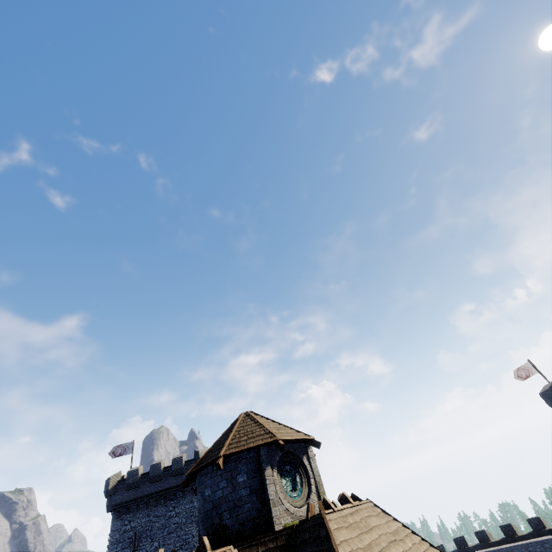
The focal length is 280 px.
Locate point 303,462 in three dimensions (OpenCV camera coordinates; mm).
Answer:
(1250, 8589, 12695)

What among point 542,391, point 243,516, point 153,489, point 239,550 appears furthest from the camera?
point 153,489

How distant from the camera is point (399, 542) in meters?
9.39

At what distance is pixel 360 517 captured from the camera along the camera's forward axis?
9656 mm

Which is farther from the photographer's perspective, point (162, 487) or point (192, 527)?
point (162, 487)

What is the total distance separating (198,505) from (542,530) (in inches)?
1573

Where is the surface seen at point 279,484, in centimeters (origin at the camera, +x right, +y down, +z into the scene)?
(16, 851, 1127)

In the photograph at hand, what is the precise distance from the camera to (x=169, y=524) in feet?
97.2

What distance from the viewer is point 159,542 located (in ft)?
94.3

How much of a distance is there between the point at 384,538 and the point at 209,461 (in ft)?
22.7

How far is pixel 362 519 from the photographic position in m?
9.65

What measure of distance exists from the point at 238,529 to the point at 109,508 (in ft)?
102

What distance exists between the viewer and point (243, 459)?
11.4 meters

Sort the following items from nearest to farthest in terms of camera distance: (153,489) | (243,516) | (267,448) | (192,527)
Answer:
(243,516) < (267,448) < (192,527) < (153,489)

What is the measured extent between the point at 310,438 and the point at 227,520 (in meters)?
4.59

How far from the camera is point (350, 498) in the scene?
34.7 feet

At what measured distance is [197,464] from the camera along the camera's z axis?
12625 millimetres

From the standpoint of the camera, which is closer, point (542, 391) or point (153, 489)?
point (542, 391)

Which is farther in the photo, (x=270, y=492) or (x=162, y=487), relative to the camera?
(x=162, y=487)

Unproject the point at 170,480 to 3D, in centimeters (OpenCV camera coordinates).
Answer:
(-1219, 2363, 3184)

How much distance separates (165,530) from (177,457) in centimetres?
644

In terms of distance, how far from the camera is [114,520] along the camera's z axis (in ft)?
98.4

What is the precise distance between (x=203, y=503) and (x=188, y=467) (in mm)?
26189
